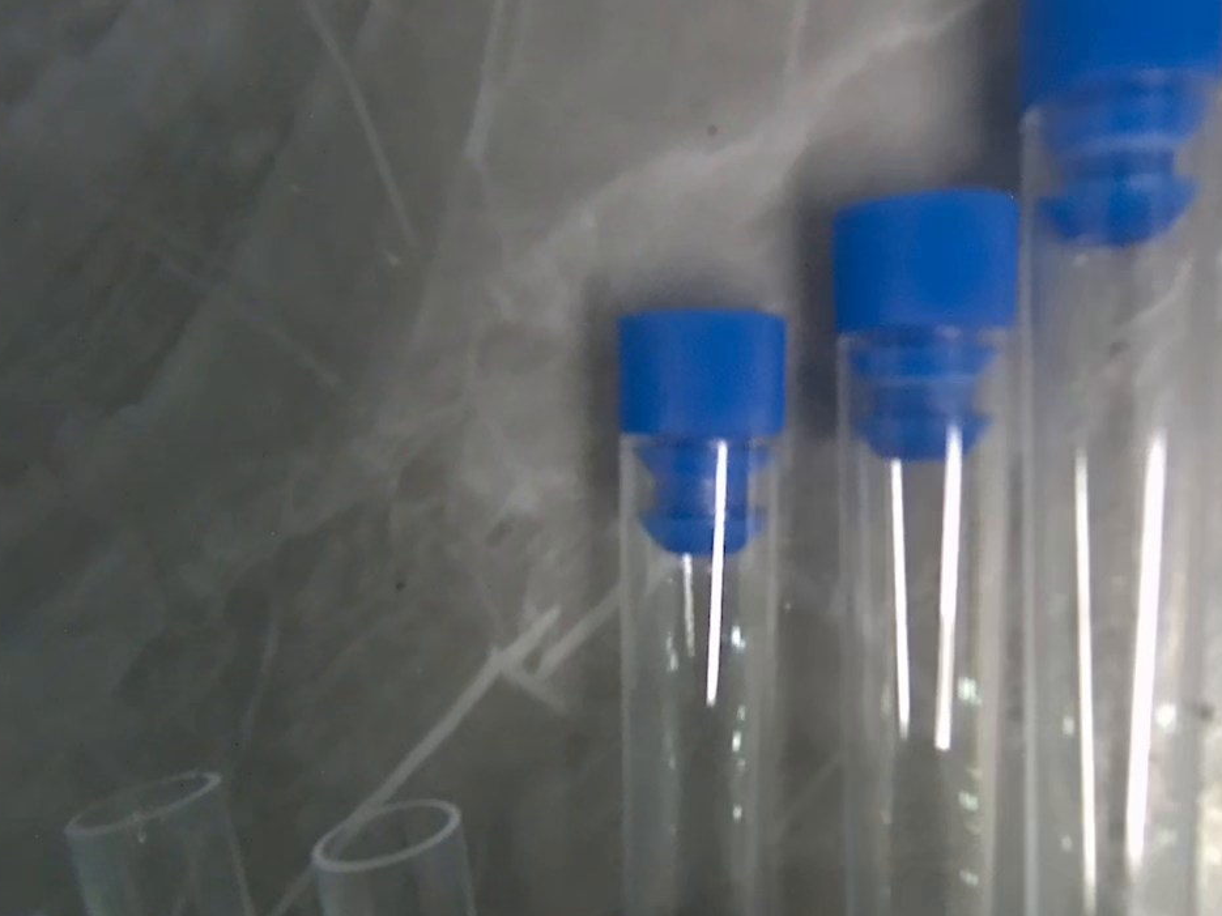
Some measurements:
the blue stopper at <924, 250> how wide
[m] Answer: 0.015 m.
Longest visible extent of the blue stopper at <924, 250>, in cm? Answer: 2.3 cm.
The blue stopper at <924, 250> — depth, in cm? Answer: 7.5 cm.
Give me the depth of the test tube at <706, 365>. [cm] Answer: 8.0 cm.
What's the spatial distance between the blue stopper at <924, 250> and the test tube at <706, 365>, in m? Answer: 0.021 m.
